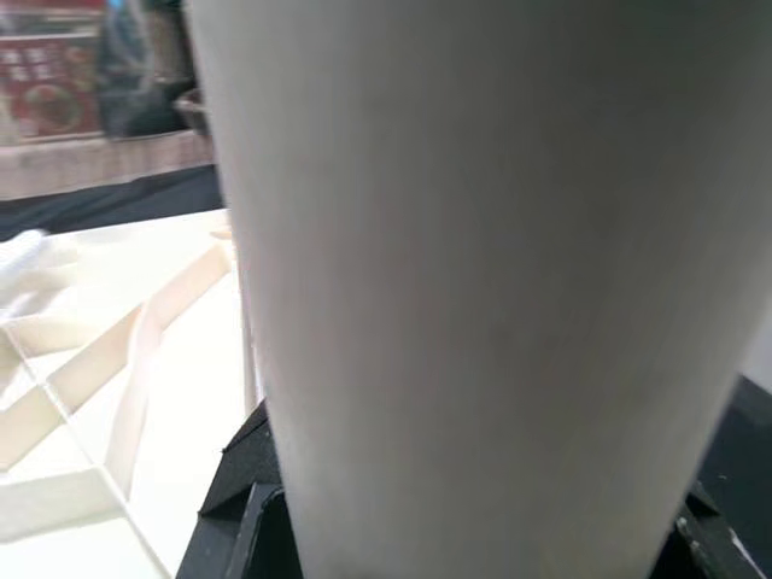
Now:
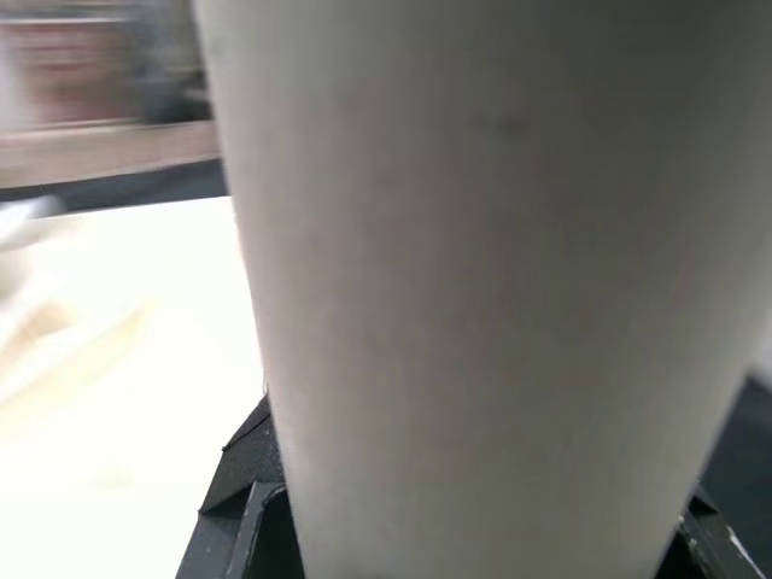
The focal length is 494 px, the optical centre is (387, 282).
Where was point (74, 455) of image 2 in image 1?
[112, 495]
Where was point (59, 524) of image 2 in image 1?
[102, 561]
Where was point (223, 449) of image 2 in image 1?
on the gripper
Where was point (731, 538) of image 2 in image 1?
on the gripper
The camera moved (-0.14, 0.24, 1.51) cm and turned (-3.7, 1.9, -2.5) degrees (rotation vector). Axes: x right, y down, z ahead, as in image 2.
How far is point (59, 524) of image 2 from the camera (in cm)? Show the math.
Match in image 1: (102, 561)
Lens distortion: small
Corrected for the turn = (102, 561) rotated by (3.7, -1.9, 2.5) degrees = (78, 513)
Shift in x = 78 - 59 = 19 px
Pixels from centre = 78 - 387 = -309 px
Depth = (focal length * move right - pixels from centre * move ahead) / shift = (494 * (-0.14) - (-309) * 1.51) / 19 = (-69.16 - (-466.59)) / 19 = 397.43 / 19 = 20.9 cm
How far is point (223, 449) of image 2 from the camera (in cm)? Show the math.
Match in image 1: it moves with the camera, so can't triangulate
Depth ~ 7.4 cm
